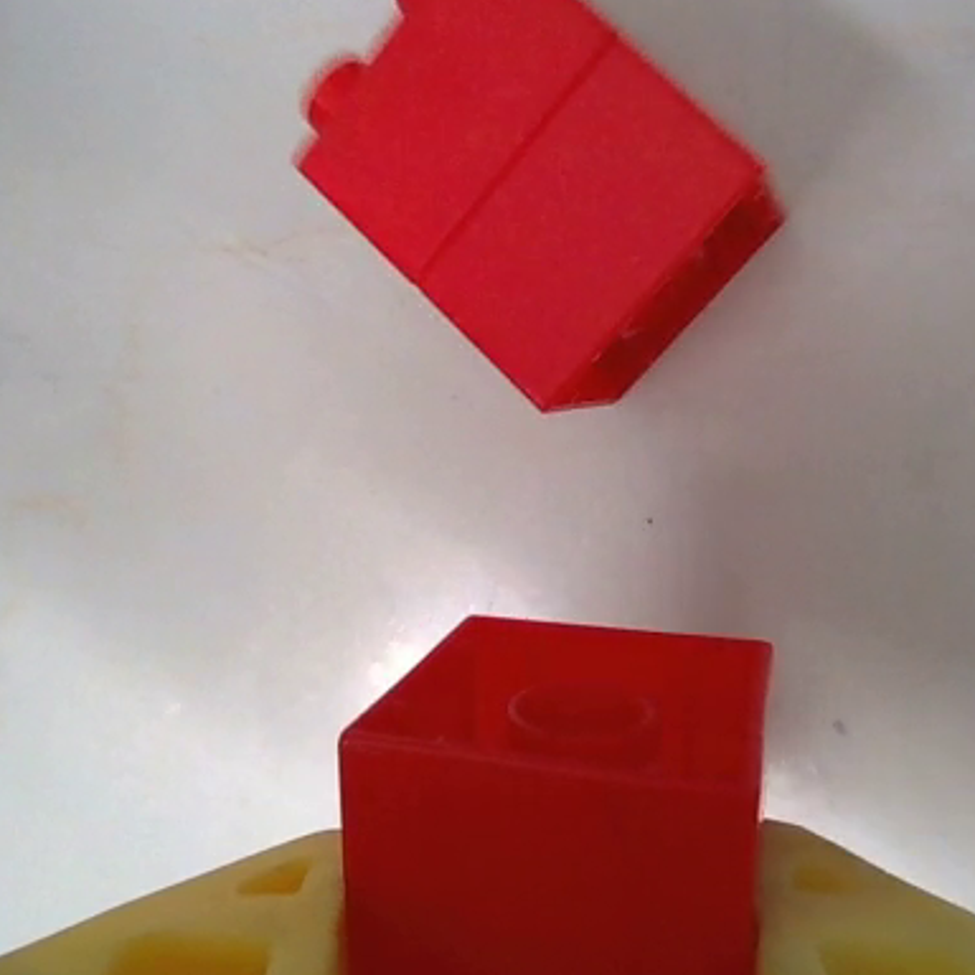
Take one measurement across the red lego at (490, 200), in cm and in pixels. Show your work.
True size ≈ 3.1 cm
Edges: (415, 283), (631, 49)
Size in pixels = √((631 - 415)² + (283 - 49)²) = 318 px
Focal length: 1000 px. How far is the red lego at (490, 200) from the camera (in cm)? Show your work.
Depth = focal length · true size / size in pixels = 1000 · 3.1 / 318 = 9.7 cm
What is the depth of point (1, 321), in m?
0.158
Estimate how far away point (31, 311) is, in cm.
15.6
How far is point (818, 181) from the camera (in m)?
0.119
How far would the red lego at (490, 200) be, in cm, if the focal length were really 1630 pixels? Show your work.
Depth = focal length · true size / size in pixels = 1630 · 3.1 / 318 = 15.9 cm
